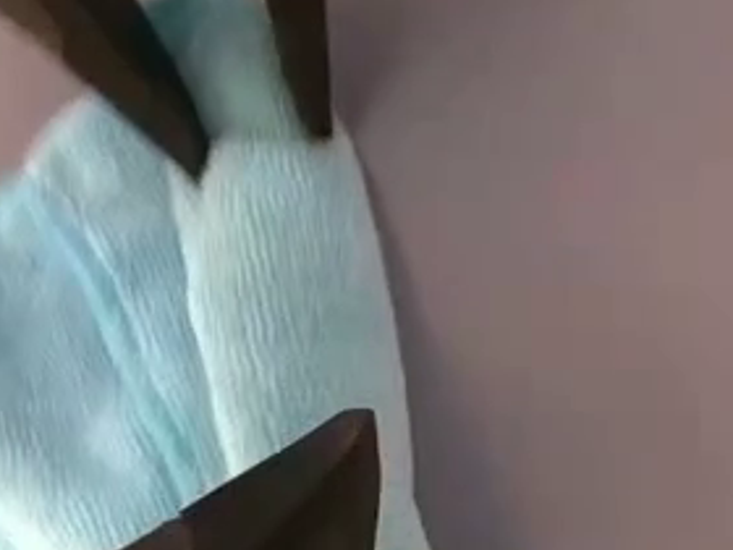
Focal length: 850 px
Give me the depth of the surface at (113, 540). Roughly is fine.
17 cm.
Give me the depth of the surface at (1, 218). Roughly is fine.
20 cm.
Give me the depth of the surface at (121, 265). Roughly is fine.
19 cm.
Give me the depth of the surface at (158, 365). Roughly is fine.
18 cm.
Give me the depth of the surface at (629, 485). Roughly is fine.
16 cm.
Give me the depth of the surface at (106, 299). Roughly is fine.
19 cm.
